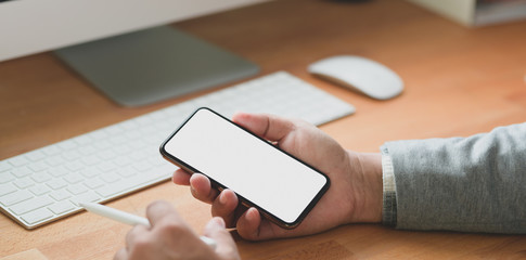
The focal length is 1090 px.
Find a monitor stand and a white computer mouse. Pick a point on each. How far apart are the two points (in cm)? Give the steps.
Monitor stand: at (153, 65), depth ≈ 125.5 cm
White computer mouse: at (359, 75), depth ≈ 120.7 cm
Difference in the image plane ≈ 23.4 cm
Depth difference = 125.5 − 120.7 = 4.8 cm
Straight-line distance = √(difference in the image plane² + depth difference²) = √(23.4² + 4.8²) = 23.9 cm
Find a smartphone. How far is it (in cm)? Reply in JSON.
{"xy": [245, 166], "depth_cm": 95.6}
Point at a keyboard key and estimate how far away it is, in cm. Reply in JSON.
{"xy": [30, 205], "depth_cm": 97.3}
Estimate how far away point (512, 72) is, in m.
1.25
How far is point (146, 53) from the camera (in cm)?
128.4
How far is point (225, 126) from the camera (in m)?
0.98
